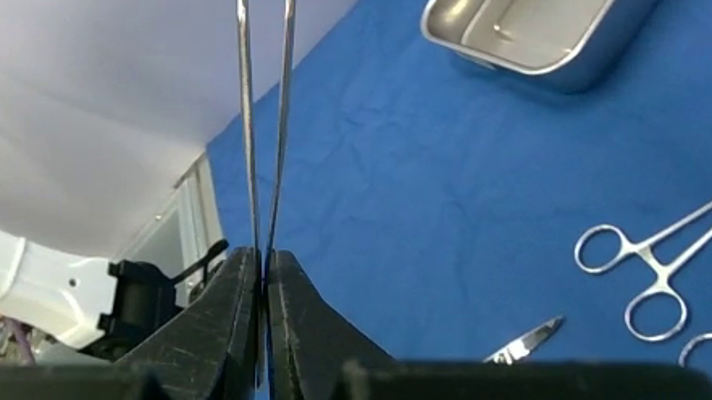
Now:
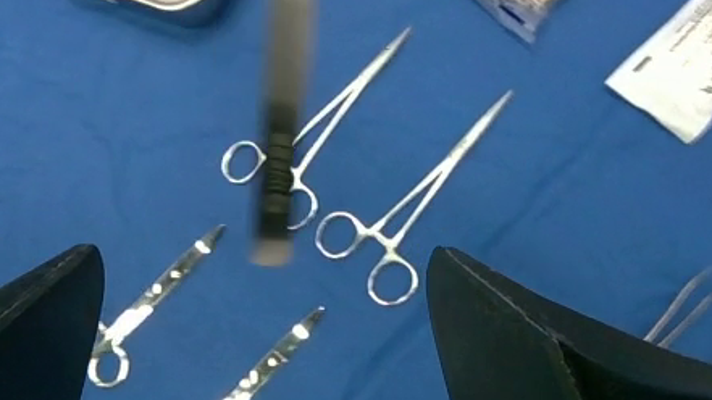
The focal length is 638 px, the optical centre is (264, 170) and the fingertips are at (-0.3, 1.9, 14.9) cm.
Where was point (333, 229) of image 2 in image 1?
[707, 354]
